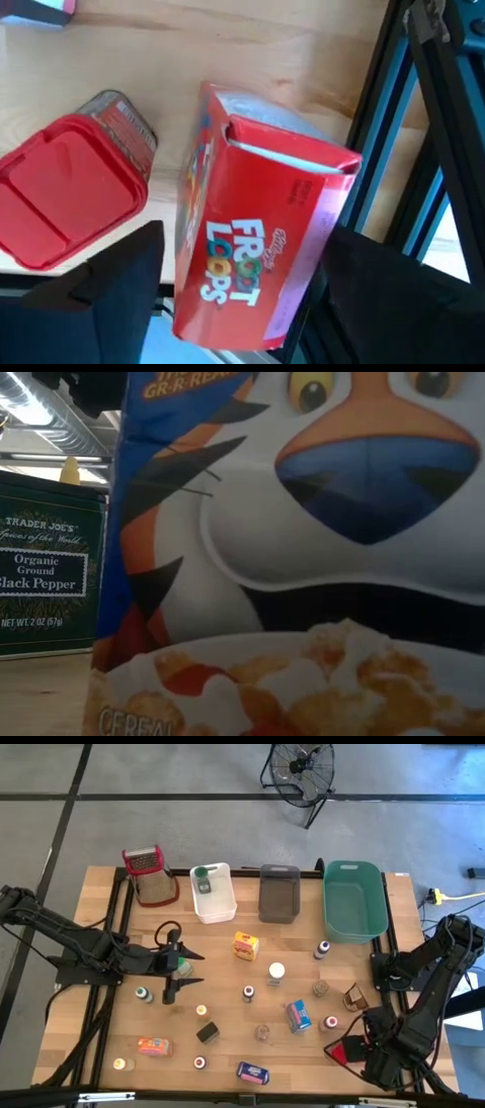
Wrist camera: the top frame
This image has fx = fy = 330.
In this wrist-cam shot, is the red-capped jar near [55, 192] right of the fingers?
no

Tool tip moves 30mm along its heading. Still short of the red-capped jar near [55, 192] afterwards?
no

